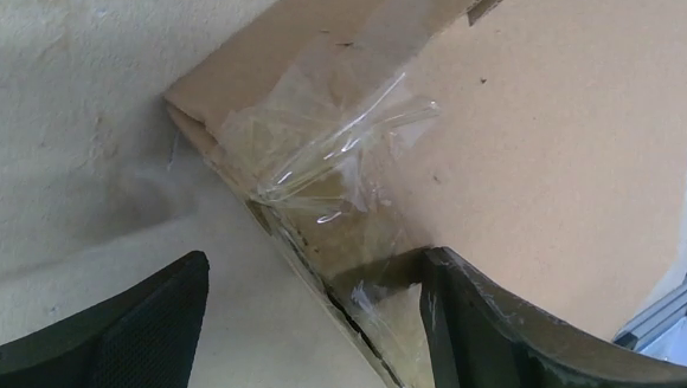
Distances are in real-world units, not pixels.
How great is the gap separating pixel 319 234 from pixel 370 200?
0.015 m

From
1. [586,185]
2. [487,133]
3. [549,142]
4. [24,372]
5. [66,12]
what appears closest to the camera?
[24,372]

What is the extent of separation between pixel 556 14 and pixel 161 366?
0.443ft

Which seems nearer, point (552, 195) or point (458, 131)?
point (458, 131)

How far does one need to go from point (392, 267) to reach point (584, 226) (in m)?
0.108

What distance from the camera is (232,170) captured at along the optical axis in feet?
0.384

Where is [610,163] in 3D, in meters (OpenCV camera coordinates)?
(0.106, -0.012, 0.199)

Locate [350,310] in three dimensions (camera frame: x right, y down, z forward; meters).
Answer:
(0.002, 0.030, 0.133)

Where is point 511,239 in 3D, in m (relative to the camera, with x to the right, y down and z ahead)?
(0.056, 0.015, 0.171)

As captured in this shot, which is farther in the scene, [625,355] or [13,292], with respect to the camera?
[13,292]

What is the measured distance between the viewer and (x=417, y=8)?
12.5 centimetres

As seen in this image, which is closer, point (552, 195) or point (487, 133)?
point (487, 133)

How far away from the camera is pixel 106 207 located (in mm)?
148

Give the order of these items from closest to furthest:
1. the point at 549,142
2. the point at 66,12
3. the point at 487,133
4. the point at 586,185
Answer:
the point at 66,12, the point at 487,133, the point at 549,142, the point at 586,185

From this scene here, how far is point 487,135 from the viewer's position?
142 millimetres

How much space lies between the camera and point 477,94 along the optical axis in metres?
0.134

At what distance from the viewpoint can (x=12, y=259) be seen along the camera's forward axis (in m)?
0.138

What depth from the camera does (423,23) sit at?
122mm

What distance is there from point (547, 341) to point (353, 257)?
54 mm

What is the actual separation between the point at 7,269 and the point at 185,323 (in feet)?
0.187

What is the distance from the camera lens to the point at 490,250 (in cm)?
16.6

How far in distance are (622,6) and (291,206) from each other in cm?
12.8

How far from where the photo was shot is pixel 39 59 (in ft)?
0.399
